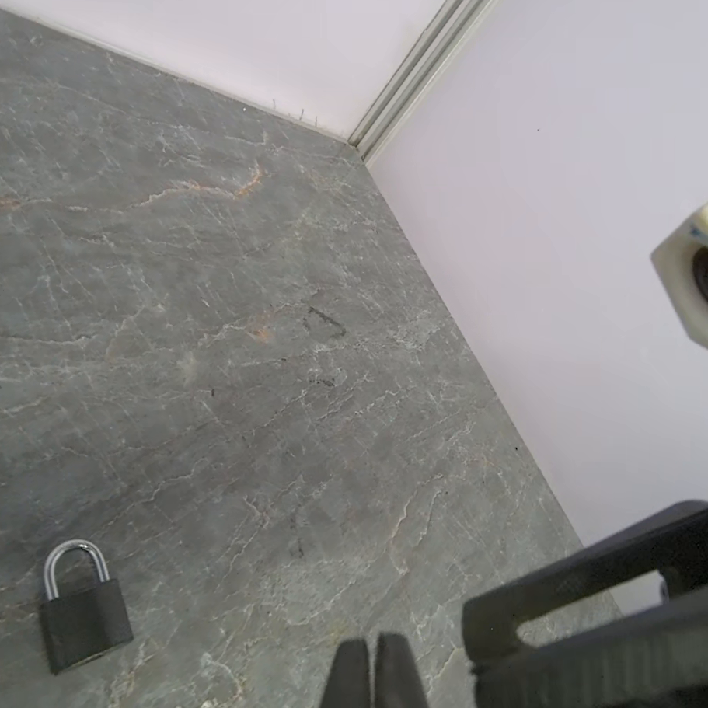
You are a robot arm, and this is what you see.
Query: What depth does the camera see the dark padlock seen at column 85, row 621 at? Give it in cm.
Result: The dark padlock seen at column 85, row 621 sits about 23.0 cm away.
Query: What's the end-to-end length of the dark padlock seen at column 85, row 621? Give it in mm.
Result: around 51 mm
